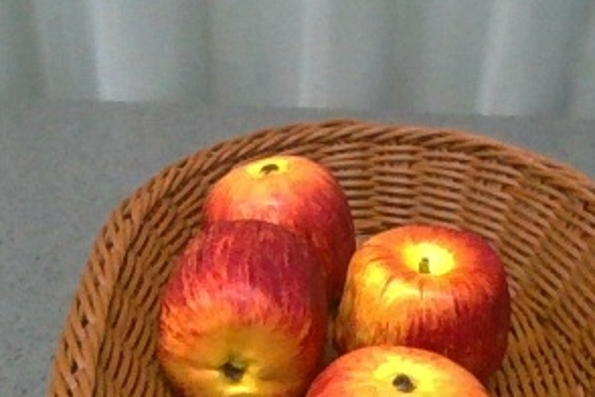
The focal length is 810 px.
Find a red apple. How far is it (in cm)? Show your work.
Pixel: (426, 288)
Opposite edges: (346, 277), (509, 312)
Span in the image = sqrt((509 - 346)**2 + (312 - 277)**2) = 167 px
Actual span ~ 6.2 cm
Depth = focal length * actual span / span in the image = 810 * 6.2 / 167 = 30.1 cm
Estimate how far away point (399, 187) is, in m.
0.43
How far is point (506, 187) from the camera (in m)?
0.41
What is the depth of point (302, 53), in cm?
62.2
